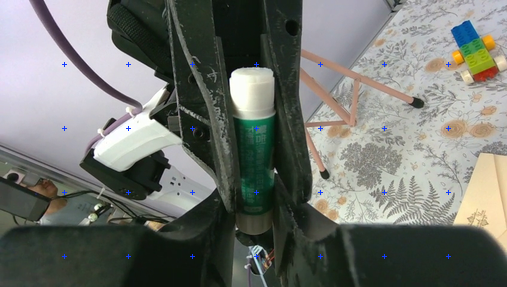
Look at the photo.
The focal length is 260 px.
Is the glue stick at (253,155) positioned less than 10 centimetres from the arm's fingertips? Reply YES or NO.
YES
